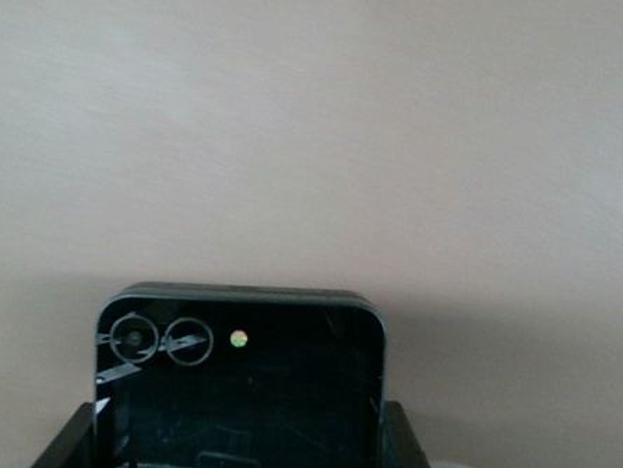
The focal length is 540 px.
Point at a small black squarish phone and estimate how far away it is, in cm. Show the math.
Location: (239, 400)
Edge pixels: (95, 415), (380, 418)
Apparent size = √((380 - 95)² + (418 - 415)²) = 285 px
Physical size ≈ 6.9 cm
Depth = focal length × physical size / apparent size = 540 × 6.9 / 285 = 13.1 cm
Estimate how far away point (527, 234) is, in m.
0.199
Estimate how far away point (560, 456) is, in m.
0.202
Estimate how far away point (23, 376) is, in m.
0.190
